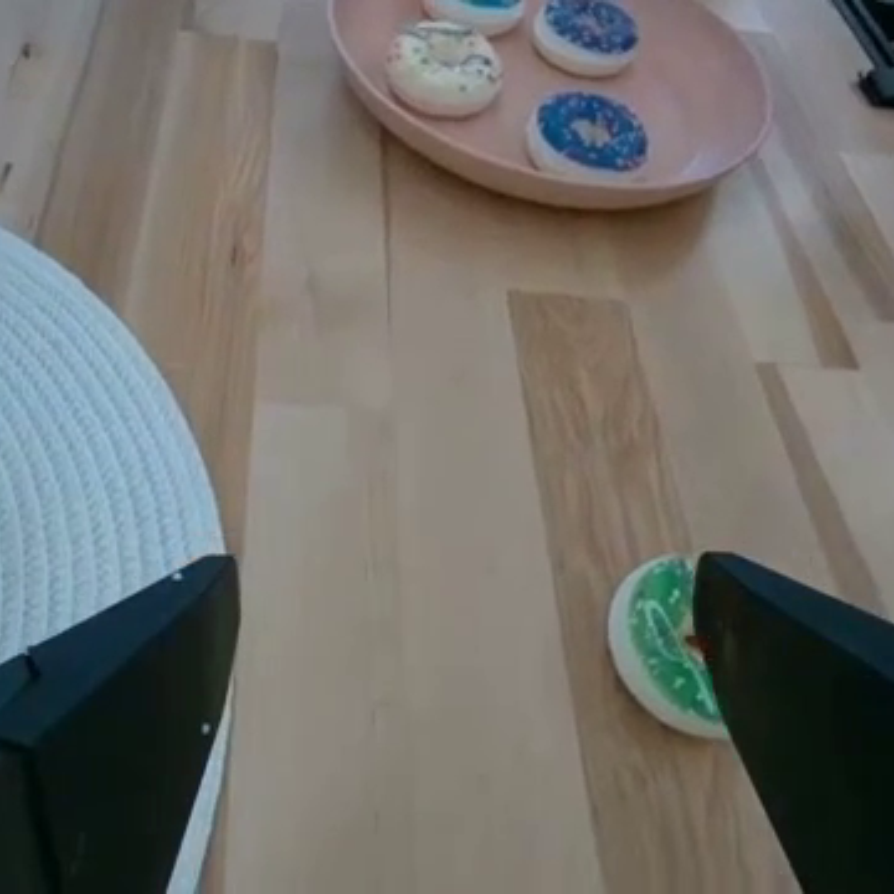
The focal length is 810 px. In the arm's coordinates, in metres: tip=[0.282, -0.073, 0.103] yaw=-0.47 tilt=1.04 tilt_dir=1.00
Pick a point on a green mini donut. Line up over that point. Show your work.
Green mini donut: at (664, 641)
Spot straight below the gripper: (372, 806)
Offset right in the picture ≈ 0.070 m
Offset up in the picture ≈ 0.037 m
Picture right, in the arm's axes = (cos(yaw), sin(yaw)) = (cos(-0.47), sin(-0.47)) = (0.892, -0.453)
Picture up, in the arm's axes = (-sin(yaw), cos(yaw)) = (0.453, 0.892)
Move = offset right × picture right + offset up × picture up = 0.070 × (0.892, -0.453) + 0.037 × (0.453, 0.892) = (0.079, 0.001) m
New position = tip + move = (0.282, -0.073) + (0.079, 0.001) = (0.361, -0.072) m
Length of the move = √(0.079² + 0.001²) = 0.079 m
Already lined up (within 0.02 m)? 0.079 ≥ 0.02, so no
